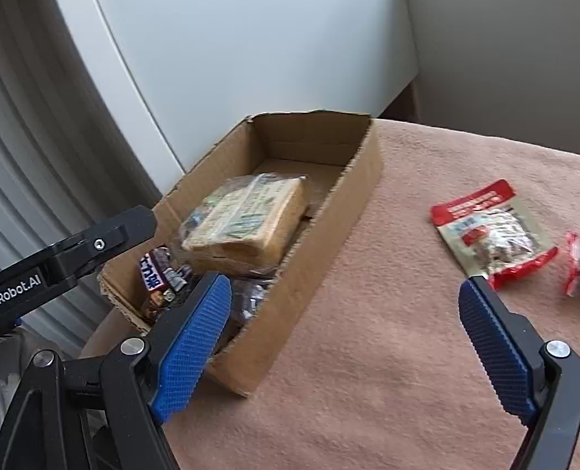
Q1. Measure the straight-line distance from the peach-cloth bench located at 396,391 to the red-white pouch located at 496,241.
A1. My estimate is 12.5 centimeters.

Q2. The red-white pouch located at 496,241 is how far from the camera?
A2. 21.1 centimeters, roughly.

Q3. Estimate depth: the surface at 283,188.
A3. Roughly 28.1 centimeters from the viewpoint.

Q4. Of the two, the surface at 472,19 and the surface at 422,111, which is closest to the camera?
A4. The surface at 472,19, it seems.

